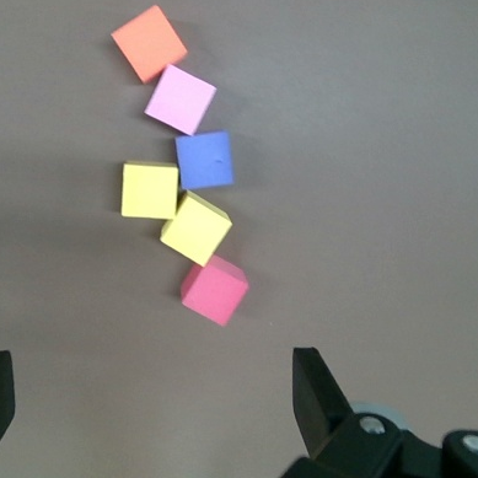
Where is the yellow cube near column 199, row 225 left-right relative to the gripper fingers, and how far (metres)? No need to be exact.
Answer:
0.03 m to the right
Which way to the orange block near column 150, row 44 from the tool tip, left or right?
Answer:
left
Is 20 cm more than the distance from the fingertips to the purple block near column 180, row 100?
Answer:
no
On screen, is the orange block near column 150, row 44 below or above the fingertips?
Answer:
above
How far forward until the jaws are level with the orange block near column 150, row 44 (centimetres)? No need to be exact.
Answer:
38 cm
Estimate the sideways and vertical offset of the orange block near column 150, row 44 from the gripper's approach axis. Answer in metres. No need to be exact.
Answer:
0.02 m to the left, then 0.17 m up
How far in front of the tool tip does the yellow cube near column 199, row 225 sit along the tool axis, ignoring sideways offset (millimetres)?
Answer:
388 mm
